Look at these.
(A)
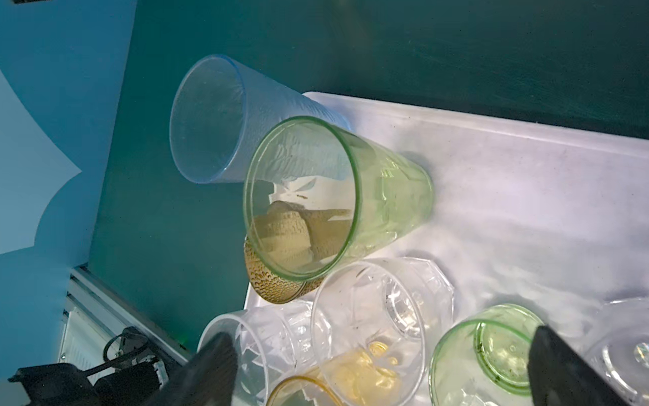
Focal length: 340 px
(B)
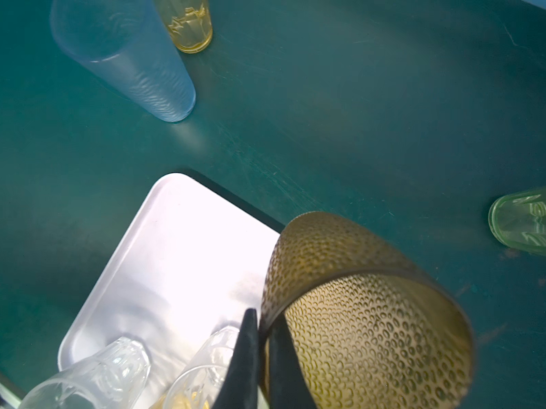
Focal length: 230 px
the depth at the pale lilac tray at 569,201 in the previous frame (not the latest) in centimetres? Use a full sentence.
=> The pale lilac tray at 569,201 in the previous frame (not the latest) sits 21.9 cm from the camera.
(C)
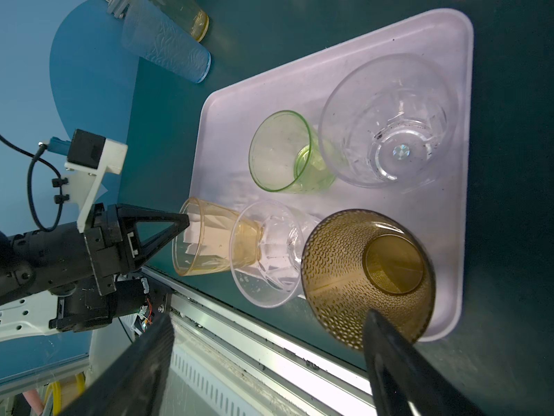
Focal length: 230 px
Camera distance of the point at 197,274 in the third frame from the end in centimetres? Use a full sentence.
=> The point at 197,274 in the third frame from the end sits 48.6 cm from the camera.
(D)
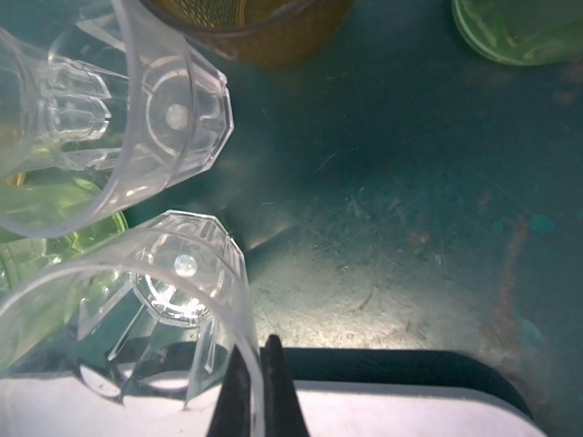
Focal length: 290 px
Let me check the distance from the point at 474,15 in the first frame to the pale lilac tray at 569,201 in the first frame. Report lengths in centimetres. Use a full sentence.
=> The actual distance between the point at 474,15 in the first frame and the pale lilac tray at 569,201 in the first frame is close to 16.1 cm.
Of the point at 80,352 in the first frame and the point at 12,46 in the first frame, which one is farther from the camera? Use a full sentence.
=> Of the point at 12,46 in the first frame and the point at 80,352 in the first frame, the one farther from the camera is the point at 80,352 in the first frame.
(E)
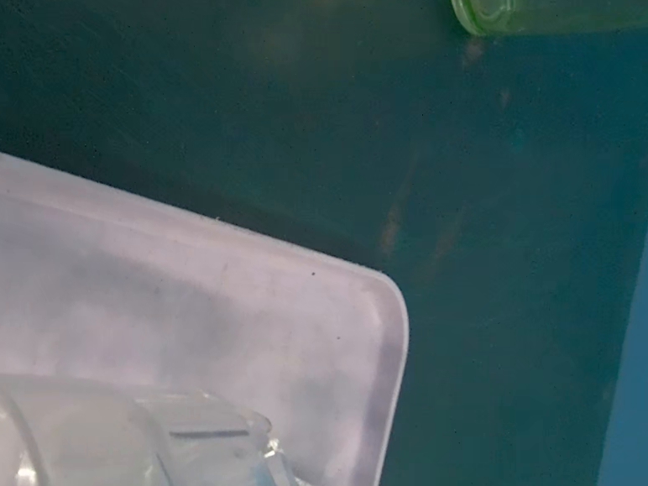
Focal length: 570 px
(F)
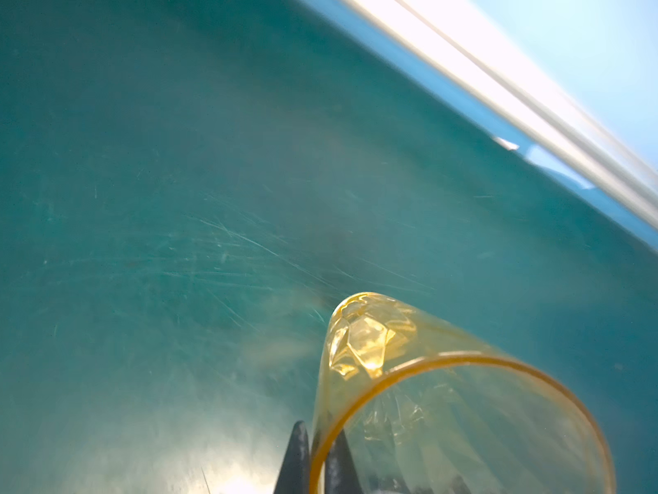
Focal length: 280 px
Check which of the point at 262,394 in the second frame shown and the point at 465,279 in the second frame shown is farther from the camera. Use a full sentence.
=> Checking the point at 262,394 in the second frame shown against the point at 465,279 in the second frame shown, the farther from the camera turns out to be the point at 465,279 in the second frame shown.
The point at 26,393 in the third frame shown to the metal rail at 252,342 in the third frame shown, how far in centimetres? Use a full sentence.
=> The distance from the point at 26,393 in the third frame shown to the metal rail at 252,342 in the third frame shown is 77.9 cm.
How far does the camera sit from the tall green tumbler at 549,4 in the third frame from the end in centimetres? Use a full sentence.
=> The range from the camera to the tall green tumbler at 549,4 in the third frame from the end is 11.9 cm.
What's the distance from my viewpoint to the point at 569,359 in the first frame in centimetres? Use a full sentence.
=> The distance between the lens and the point at 569,359 in the first frame is 7.7 cm.
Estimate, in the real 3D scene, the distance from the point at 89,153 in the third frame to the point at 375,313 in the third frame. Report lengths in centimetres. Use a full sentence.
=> The point at 89,153 in the third frame and the point at 375,313 in the third frame sit about 26.1 cm from each other.
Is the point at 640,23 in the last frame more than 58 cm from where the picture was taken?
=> no
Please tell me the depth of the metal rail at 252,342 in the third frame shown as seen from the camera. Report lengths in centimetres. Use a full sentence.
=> The z-distance from the camera to the metal rail at 252,342 in the third frame shown is 31.6 cm.
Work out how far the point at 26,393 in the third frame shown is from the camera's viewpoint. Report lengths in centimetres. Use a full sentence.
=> The camera's distance to the point at 26,393 in the third frame shown comes out to 62.5 cm.
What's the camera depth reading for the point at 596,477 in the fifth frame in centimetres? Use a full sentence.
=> Seen from the camera, the point at 596,477 in the fifth frame lies at a depth of 53.9 cm.
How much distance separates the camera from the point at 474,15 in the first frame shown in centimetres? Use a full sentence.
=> In camera coordinates, the point at 474,15 in the first frame shown has a depth of 25.8 cm.
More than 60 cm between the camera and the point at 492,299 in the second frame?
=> no
